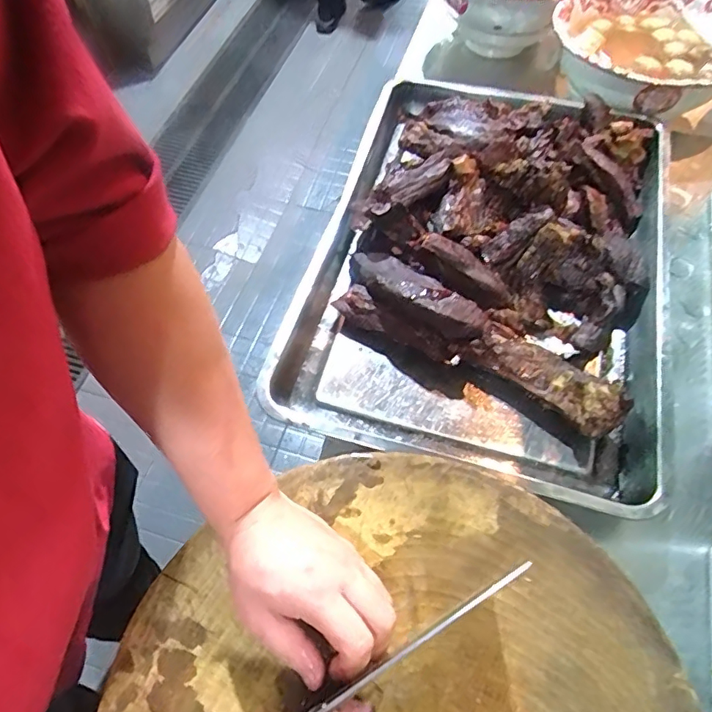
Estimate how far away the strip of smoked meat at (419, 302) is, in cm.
58.0
